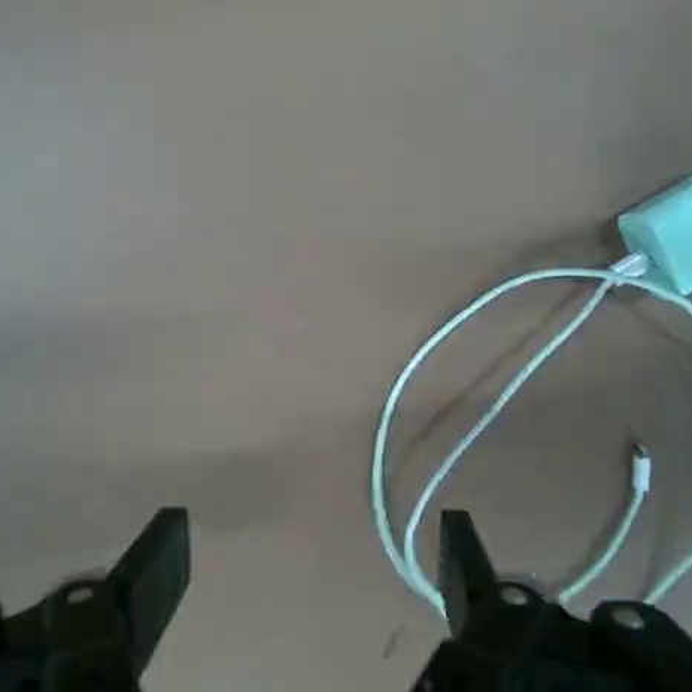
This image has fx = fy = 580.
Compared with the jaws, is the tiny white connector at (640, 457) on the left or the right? right
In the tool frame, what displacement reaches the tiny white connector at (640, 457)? 5.9 in right, 0.9 in down, 5.0 in forward
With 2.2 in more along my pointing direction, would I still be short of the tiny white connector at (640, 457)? yes
